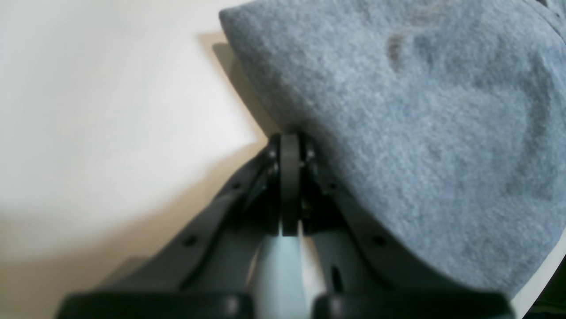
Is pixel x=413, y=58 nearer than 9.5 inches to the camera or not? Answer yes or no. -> yes
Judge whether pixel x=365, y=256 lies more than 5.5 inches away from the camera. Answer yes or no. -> no
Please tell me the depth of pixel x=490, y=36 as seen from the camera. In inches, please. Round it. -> 6
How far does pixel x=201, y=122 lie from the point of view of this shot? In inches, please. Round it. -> 4
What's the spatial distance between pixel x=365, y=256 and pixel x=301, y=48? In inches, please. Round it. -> 3
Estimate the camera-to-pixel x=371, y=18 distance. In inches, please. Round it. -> 5
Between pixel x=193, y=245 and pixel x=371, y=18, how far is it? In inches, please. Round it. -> 5
